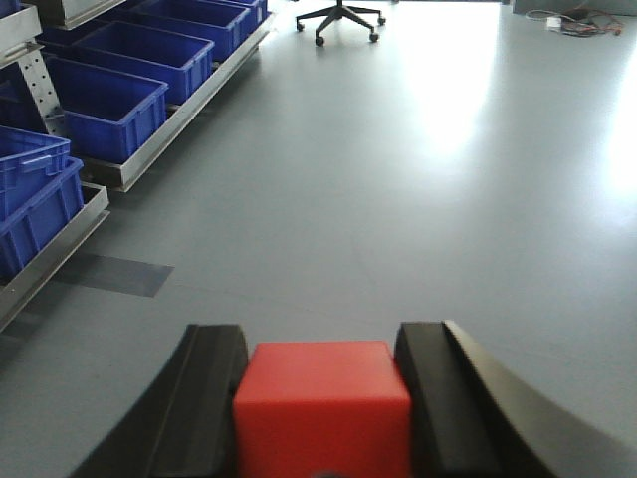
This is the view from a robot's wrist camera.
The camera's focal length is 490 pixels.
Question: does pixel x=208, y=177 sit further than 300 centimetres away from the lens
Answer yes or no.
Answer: No.

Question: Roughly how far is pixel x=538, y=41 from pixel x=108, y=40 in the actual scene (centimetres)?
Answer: About 245.1 centimetres.

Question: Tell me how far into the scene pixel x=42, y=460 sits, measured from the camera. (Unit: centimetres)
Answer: About 109.1 centimetres.

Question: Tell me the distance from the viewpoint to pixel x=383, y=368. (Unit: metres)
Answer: About 0.104 metres.

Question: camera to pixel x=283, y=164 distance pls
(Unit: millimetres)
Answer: About 2037 millimetres.

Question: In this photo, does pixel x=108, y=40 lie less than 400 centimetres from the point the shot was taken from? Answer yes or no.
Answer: Yes.

